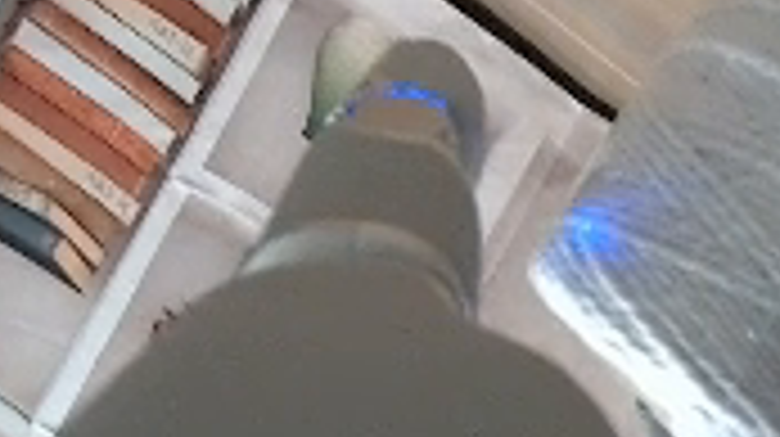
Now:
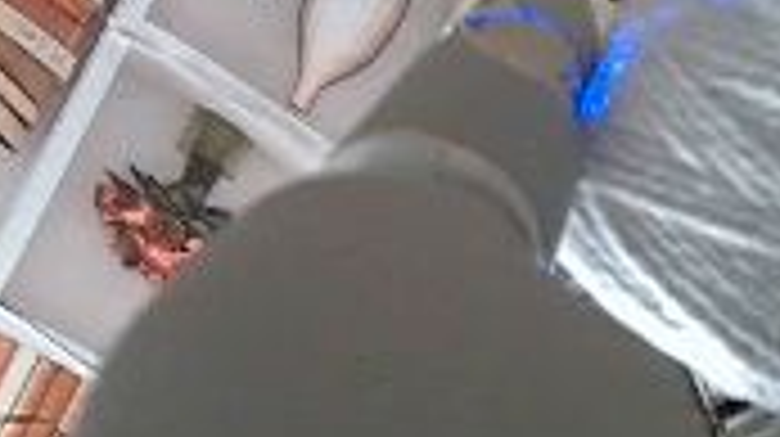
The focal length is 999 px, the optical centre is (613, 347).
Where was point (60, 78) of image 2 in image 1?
[125, 224]
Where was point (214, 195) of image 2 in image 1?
hidden
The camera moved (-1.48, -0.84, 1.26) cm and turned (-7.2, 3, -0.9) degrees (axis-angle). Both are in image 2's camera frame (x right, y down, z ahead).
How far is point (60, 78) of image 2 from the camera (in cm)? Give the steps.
Same point in image 1: (125, 224)
Lens distortion: small, but non-square pixels can throw off triangulation
Estimated depth ≈ 62.9 cm
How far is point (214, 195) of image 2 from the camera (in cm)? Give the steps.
Same point in image 1: hidden, so can't triangulate
Estimated depth ≈ 66.4 cm
